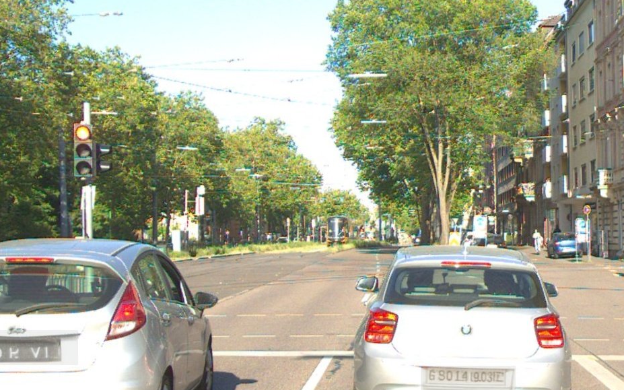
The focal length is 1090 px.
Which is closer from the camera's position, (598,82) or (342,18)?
(598,82)

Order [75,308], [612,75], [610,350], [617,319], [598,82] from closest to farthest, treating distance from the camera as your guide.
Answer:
[75,308]
[610,350]
[617,319]
[612,75]
[598,82]

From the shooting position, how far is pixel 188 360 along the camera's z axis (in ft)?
27.6

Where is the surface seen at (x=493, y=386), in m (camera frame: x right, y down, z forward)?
(1.38, 1.40, 8.20)

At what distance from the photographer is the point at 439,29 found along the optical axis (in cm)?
6411

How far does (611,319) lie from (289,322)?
5.78m

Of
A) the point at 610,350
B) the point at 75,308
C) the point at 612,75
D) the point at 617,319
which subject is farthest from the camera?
the point at 612,75

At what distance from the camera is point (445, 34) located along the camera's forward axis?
64.3 meters

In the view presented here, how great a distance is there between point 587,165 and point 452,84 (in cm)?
1029

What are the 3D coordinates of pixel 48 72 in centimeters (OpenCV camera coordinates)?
(-1535, -682, 6680)

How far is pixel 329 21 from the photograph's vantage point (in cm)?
6937

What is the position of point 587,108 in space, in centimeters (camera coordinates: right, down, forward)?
(1771, -535, 6867)

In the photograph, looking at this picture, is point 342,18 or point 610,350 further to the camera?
point 342,18

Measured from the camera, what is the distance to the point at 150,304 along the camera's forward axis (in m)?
7.53

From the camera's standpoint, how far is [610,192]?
196ft

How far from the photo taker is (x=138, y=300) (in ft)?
23.9

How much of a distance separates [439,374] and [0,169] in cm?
7022

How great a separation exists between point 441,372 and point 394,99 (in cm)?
5808

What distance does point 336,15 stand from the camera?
69893 mm

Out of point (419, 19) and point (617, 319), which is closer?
point (617, 319)

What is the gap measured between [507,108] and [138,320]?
59855 mm

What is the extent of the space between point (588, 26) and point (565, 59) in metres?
8.49

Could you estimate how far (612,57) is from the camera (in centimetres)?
6023
